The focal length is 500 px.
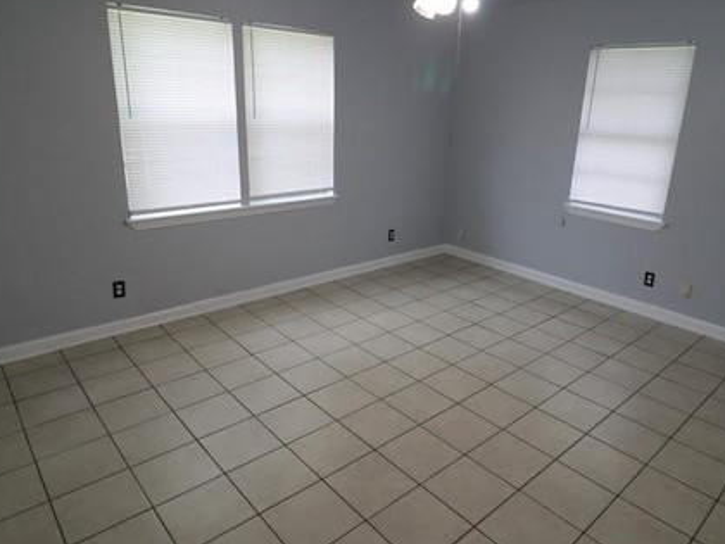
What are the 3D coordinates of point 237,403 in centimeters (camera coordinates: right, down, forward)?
(-68, 72, 281)

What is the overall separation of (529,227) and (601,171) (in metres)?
0.84

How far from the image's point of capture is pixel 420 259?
5250 millimetres

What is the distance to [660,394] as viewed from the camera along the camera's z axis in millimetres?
2910

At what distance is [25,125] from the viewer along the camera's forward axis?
289 centimetres

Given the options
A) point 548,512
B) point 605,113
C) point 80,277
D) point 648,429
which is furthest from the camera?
point 605,113

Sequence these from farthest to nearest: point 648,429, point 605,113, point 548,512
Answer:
point 605,113, point 648,429, point 548,512

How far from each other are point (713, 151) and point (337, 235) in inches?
118

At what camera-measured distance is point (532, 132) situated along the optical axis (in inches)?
173

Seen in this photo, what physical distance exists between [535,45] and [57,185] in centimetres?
381

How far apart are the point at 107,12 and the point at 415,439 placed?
3.00 metres

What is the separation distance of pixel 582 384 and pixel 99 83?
3458mm

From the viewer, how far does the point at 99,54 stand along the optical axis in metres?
3.00

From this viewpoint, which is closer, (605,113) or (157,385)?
(157,385)

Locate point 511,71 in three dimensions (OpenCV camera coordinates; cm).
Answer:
(137, -184, 441)

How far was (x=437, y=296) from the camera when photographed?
434 cm

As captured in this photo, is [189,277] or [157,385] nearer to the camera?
[157,385]

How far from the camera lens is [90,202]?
320 centimetres

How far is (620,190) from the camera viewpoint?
12.9 ft

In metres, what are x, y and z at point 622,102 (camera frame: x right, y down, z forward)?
(2.06, -1.34, 3.77)

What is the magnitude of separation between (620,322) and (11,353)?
13.9ft

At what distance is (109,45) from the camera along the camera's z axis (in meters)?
3.02
